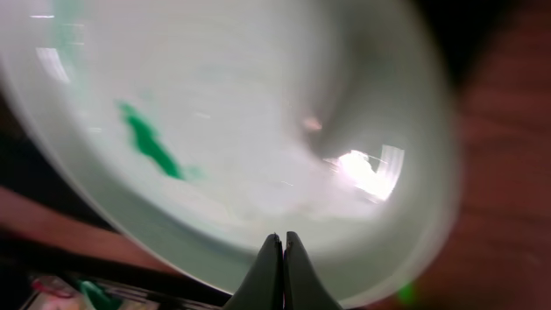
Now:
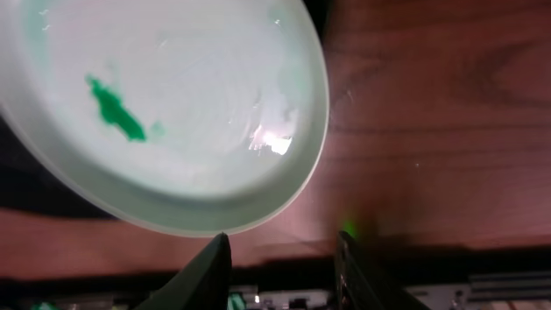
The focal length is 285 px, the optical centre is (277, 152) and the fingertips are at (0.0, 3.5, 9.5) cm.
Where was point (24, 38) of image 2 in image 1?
[57, 52]
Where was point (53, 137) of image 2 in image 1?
[83, 151]
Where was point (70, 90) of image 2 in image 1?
[101, 113]
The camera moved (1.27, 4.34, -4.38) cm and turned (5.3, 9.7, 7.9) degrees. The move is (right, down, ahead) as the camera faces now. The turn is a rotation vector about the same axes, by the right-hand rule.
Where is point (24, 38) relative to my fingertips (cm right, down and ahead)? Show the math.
Same point in image 1: (57, 52)
Lens distortion: small
Without the rotation = (57, 52) rotated by (-5.3, -9.7, -7.9) degrees = (-37, 105)
Shift in y = 105 - 38 = 67 px
Pixels from centre = 105 - 152 = -47 px
Depth = (focal length * move down - pixels from centre * move ahead) / shift = (285 * 4.34 - (-47) * (-4.38)) / 67 = (1236.9 - 205.86) / 67 = 1031.04 / 67 = 15.4 cm
Right of the camera ≈ -13.9 cm
Down from the camera ≈ -6.2 cm
From the fingertips = (right, down, depth) - fingertips = (-13.9, -6.2, 15.4) - (0.0, 3.5, 9.5) = (-13.9, -9.7, 5.9) cm
Between the fingers? no
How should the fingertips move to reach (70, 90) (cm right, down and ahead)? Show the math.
Same point in image 1: (101, 113)
Lens distortion: small
Without the rotation = (101, 113) rotated by (-5.3, -9.7, -7.9) degrees = (25, 167)
Shift in y = 167 - 90 = 77 px
Pixels from centre = 167 - 152 = 15 px
Depth = (focal length * move down - pixels from centre * move ahead) / shift = (285 * 4.34 - 15 * (-4.38)) / 77 = (1236.9 - (-65.7)) / 77 = 1302.6 / 77 = 16.9 cm
Right of the camera ≈ -12.4 cm
Down from the camera ≈ -3.7 cm
From the fingertips = (right, down, depth) - fingertips = (-12.4, -3.7, 16.9) - (0.0, 3.5, 9.5) = (-12.4, -7.2, 7.4) cm
Between the fingers? no
